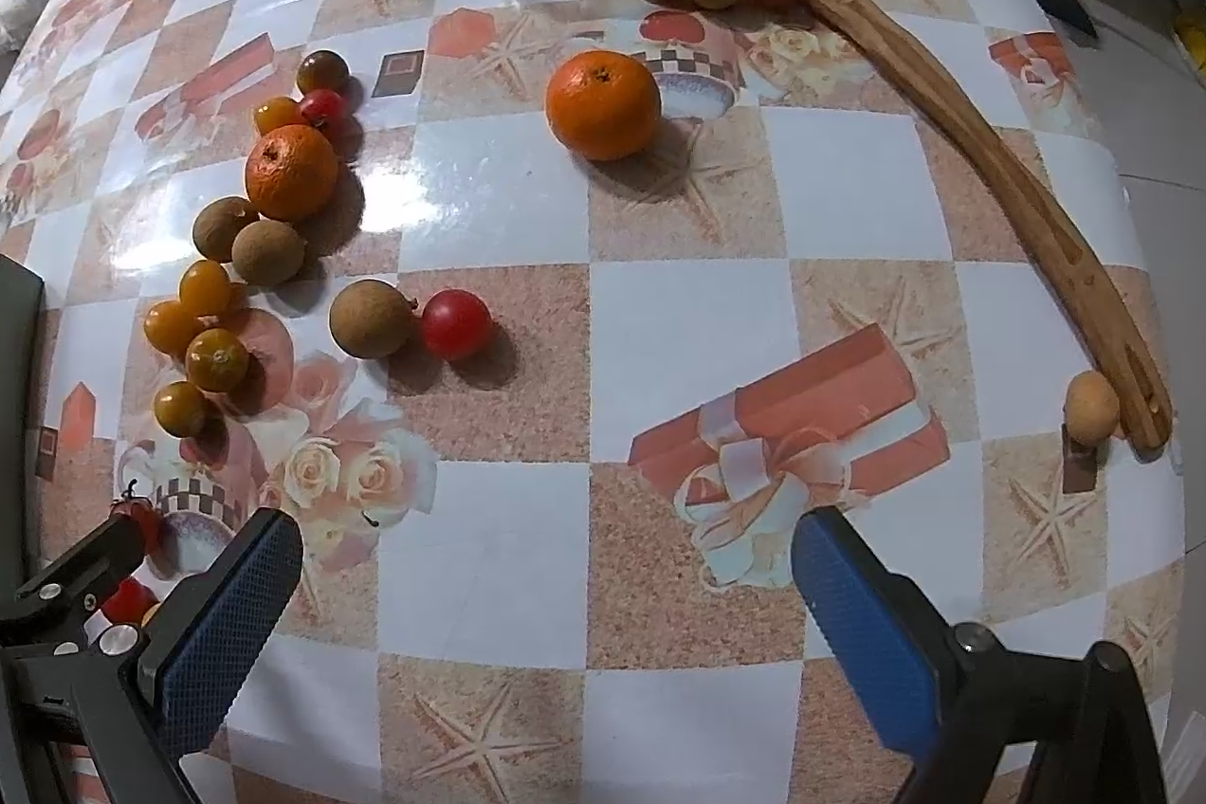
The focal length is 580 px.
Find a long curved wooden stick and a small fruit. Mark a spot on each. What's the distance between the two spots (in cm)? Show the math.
Long curved wooden stick: pixel (845, 6), depth ≈ 19.0 cm
Small fruit: pixel (371, 319), depth ≈ 17.0 cm
Gap in the image plane ≈ 22.3 cm
Depth gap = 19.0 - 17.0 = 2.0 cm
Total distance = sqrt(gap in the image plane^2 + depth gap^2) = sqrt(22.3^2 + 2.0^2) = 22.4 cm
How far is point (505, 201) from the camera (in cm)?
19.7
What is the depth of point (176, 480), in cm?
18.9
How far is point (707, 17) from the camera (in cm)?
20.9
